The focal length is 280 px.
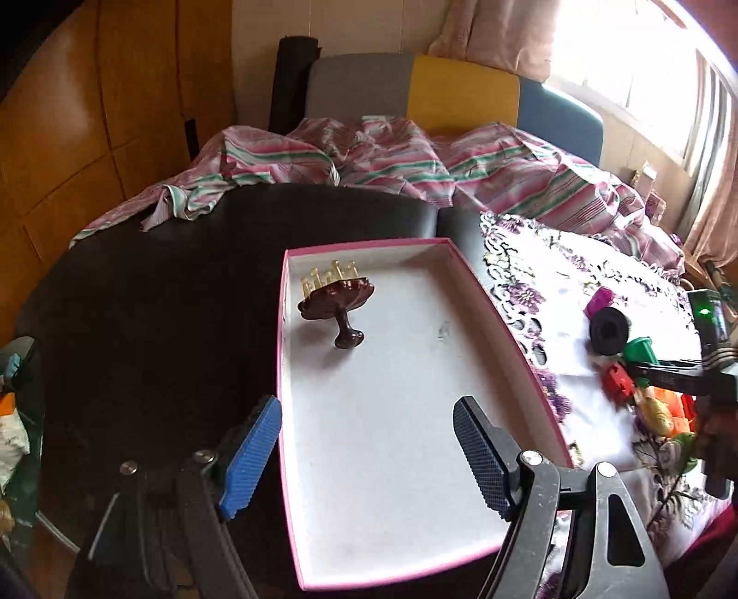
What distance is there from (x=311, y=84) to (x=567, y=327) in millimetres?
1111

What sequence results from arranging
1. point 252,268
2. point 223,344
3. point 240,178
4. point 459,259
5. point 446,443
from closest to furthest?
point 446,443, point 223,344, point 459,259, point 252,268, point 240,178

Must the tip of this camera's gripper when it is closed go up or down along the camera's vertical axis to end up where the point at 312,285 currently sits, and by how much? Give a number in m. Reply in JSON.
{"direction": "up", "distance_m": 0.066}

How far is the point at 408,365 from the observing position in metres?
0.24

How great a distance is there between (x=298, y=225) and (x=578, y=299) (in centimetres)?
42.7

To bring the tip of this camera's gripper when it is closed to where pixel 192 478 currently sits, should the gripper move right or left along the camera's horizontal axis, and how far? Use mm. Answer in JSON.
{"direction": "left", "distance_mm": 48}

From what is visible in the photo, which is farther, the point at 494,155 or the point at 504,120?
the point at 504,120

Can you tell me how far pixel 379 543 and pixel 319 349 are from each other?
0.17 meters

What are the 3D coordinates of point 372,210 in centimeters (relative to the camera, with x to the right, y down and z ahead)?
(1.0, -18.2, 43.8)

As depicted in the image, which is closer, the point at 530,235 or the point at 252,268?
the point at 252,268

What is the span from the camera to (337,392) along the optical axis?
218 millimetres

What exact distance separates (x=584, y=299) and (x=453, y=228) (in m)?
0.23

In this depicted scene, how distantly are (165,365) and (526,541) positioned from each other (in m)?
0.30

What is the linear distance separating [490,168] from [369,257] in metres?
0.55

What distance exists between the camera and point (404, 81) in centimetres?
70.1

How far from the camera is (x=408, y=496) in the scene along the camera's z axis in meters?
0.16

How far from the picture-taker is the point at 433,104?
2.391 ft

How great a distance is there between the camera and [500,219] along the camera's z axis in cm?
44.4

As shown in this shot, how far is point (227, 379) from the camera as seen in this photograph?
22.7 centimetres

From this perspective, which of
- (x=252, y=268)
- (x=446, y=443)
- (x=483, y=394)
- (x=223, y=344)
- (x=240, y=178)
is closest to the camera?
(x=446, y=443)

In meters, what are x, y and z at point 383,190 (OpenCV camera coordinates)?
(0.034, -0.273, 0.539)

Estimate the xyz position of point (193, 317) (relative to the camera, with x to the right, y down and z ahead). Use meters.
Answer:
(-0.192, -0.006, 0.274)

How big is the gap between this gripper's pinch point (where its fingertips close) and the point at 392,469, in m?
0.08

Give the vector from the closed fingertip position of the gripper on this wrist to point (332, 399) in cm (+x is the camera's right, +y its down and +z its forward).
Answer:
(-2.6, 2.5, 8.3)

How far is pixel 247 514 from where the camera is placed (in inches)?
6.03

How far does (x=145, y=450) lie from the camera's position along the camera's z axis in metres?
0.17

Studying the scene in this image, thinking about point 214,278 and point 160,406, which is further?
point 214,278
